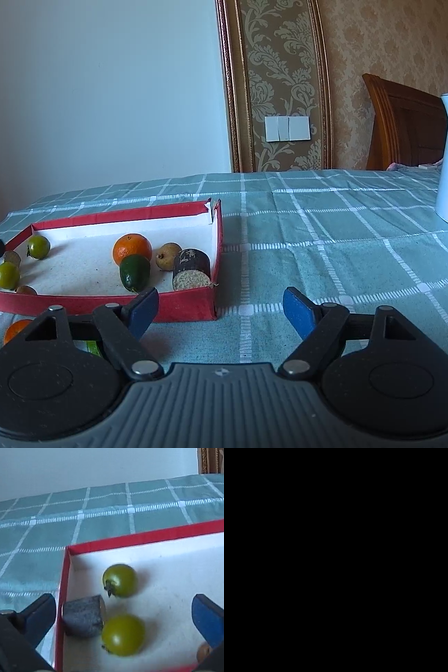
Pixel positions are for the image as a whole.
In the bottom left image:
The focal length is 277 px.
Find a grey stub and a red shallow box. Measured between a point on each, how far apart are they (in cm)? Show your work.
Grey stub: pixel (83, 616), depth ≈ 21.6 cm
Red shallow box: pixel (132, 539), depth ≈ 33.0 cm
Gap in the image plane ≈ 7.4 cm
Depth gap = 33.0 - 21.6 = 11.4 cm
Total distance = √(gap in the image plane² + depth gap²) = √(7.4² + 11.4²) = 13.6 cm
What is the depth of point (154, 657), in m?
0.21
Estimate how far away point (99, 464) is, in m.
0.84
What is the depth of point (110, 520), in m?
0.47
